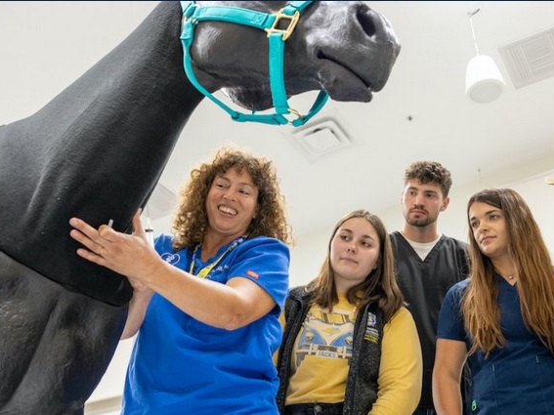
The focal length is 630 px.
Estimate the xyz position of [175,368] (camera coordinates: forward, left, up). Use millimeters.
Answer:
(1078, 172, -274)

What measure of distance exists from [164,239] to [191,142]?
2775 millimetres

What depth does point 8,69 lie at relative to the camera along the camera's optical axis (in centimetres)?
309

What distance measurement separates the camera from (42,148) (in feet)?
3.20

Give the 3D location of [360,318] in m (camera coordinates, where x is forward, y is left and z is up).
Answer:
(1.68, -0.23, -0.30)

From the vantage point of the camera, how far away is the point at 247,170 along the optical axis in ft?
4.55

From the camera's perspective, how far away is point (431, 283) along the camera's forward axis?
208cm

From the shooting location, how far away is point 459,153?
4.51 m

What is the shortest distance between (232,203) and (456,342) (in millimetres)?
745

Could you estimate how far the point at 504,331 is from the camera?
1509mm

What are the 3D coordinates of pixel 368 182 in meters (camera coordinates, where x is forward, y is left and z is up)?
(4.84, -0.72, 0.20)

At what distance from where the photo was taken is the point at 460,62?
355 centimetres

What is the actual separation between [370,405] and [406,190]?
1.04 metres

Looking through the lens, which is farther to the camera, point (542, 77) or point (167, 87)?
point (542, 77)

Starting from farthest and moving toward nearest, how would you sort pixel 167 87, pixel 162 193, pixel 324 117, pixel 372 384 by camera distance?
1. pixel 162 193
2. pixel 324 117
3. pixel 372 384
4. pixel 167 87

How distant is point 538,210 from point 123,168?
4.04m

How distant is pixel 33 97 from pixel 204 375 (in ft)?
8.66

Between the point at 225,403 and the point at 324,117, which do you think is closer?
the point at 225,403

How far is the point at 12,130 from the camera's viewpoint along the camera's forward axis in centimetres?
106

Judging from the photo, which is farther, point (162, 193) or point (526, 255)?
point (162, 193)

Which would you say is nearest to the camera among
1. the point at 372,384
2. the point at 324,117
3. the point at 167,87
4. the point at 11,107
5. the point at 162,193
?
the point at 167,87

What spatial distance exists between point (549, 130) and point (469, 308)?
316cm

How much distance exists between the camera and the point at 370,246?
1.85 metres
